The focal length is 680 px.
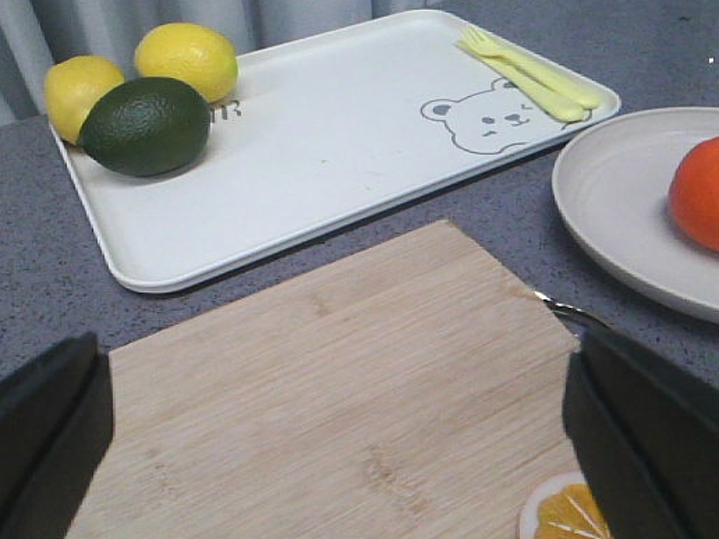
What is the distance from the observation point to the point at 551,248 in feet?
1.310

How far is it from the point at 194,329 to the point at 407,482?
0.132 metres

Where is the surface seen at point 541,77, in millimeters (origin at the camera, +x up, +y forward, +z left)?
(152, 535, -143)

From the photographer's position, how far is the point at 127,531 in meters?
0.263

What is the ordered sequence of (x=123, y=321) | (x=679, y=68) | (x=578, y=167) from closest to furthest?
(x=123, y=321), (x=578, y=167), (x=679, y=68)

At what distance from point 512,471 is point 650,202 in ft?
0.734

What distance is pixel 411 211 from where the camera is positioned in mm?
433

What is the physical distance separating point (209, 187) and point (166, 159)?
0.111 feet

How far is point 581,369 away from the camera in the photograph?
0.100m

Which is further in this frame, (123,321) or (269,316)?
(123,321)

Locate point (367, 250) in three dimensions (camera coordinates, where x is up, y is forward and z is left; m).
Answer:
(0.011, 0.381, -0.004)

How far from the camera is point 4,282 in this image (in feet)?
1.308

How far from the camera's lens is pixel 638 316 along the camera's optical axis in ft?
1.172

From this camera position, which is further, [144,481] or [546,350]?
[546,350]

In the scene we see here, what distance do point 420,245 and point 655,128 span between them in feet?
0.648

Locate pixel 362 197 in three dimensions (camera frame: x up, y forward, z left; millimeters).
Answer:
(47, 441, -2)

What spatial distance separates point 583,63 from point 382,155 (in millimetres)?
224

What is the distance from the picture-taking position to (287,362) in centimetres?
32.2

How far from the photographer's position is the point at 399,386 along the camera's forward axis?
1.014 feet

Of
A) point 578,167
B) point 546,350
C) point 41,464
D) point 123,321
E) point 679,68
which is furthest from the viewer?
point 679,68

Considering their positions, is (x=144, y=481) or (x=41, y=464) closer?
(x=41, y=464)

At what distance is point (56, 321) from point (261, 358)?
0.129m

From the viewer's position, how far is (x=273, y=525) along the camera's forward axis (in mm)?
263
